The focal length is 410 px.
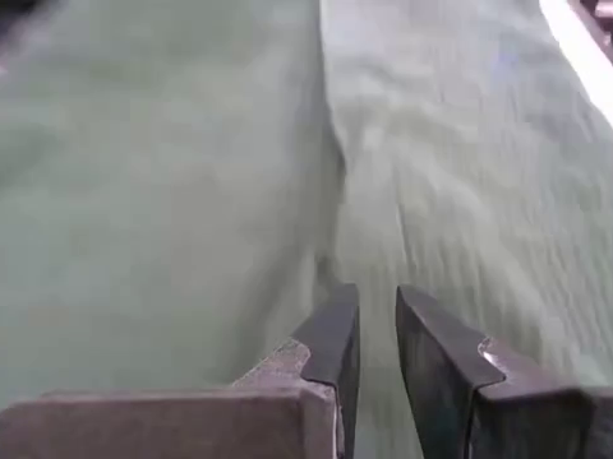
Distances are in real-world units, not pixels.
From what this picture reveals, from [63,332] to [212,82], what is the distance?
0.582ft

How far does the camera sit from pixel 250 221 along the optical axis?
200mm

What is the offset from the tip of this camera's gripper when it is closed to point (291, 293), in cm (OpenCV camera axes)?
(-2.5, 0.7, 6.8)

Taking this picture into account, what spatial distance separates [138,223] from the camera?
194mm

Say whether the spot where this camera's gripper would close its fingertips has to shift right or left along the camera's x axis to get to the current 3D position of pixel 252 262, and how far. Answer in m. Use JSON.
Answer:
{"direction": "left", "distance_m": 0.042}

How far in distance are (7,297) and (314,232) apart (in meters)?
0.125

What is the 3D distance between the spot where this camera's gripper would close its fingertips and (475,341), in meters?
0.040

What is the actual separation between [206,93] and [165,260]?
0.421 ft

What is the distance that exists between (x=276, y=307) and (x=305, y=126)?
12.1cm

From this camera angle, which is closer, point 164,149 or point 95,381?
point 95,381

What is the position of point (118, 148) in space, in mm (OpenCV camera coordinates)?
(-99, -43, 226)

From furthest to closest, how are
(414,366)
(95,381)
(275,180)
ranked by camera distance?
(275,180) → (95,381) → (414,366)

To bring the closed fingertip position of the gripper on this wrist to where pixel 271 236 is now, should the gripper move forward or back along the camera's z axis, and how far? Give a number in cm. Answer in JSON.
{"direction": "forward", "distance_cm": 8.6}

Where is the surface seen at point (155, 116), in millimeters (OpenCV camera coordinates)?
(-87, -65, 247)

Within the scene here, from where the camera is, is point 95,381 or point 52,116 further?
point 52,116

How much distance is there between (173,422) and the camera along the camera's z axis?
0.036 metres

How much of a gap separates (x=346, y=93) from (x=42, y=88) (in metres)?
0.177

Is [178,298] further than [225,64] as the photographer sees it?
No

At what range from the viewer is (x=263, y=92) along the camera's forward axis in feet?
0.879

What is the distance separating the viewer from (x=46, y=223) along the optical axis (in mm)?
191

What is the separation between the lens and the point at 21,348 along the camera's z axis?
0.506 ft

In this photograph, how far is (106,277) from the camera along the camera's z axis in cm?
17.5

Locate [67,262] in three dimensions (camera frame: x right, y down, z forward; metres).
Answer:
(-0.099, 0.014, 0.179)

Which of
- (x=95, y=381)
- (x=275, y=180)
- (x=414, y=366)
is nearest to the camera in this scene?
(x=414, y=366)

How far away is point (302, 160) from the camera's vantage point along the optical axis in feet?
0.752

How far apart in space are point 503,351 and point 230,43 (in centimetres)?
29.2

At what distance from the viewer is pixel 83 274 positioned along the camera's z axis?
6.90 inches
